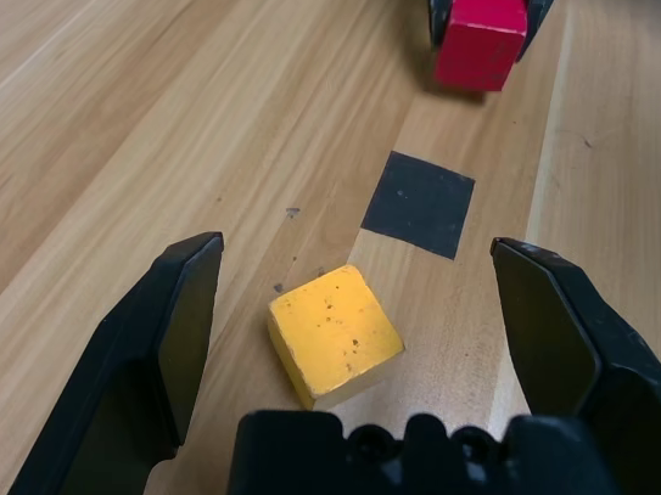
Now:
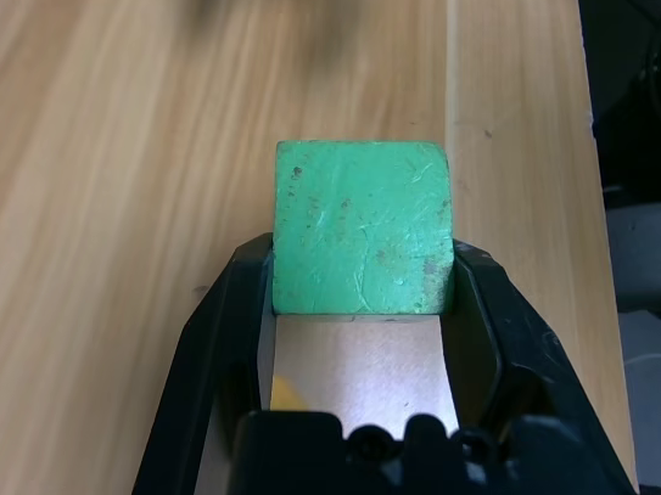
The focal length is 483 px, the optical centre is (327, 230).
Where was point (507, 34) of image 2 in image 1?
[618, 69]
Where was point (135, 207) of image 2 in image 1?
[252, 136]
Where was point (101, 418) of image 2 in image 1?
hidden
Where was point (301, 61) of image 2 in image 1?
[420, 57]
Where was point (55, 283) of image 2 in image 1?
[172, 178]
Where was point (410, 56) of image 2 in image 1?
[521, 70]
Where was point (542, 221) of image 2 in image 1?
[634, 228]
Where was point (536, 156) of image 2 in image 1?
[635, 171]
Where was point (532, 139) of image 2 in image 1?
[633, 156]
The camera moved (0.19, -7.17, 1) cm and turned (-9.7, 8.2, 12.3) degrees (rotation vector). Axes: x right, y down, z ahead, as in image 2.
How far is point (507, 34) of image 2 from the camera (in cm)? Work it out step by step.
Match in image 1: (618, 69)
Lens distortion: small
With the camera's turn undone = (618, 69) rotated by (9.7, -8.2, -12.3) degrees = (501, -66)
Shift in y = -66 - 34 = -100 px
Pixels from centre = -66 - 230 = -296 px
Depth = (focal length * move down - pixels from centre * move ahead) / shift = (483 * (-7.17) - (-296) * 1) / (-100) = (-3463.11 - (-296)) / (-100) = -3167.11 / (-100) = 31.7 cm
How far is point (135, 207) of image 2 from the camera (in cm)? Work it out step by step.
Match in image 1: (252, 136)
Lens distortion: small
With the camera's turn undone = (252, 136) rotated by (9.7, -8.2, -12.3) degrees = (145, 71)
Shift in y = 71 - 207 = -136 px
Pixels from centre = 71 - 230 = -159 px
Depth = (focal length * move down - pixels from centre * move ahead) / shift = (483 * (-7.17) - (-159) * 1) / (-136) = (-3463.11 - (-159)) / (-136) = -3304.11 / (-136) = 24.3 cm
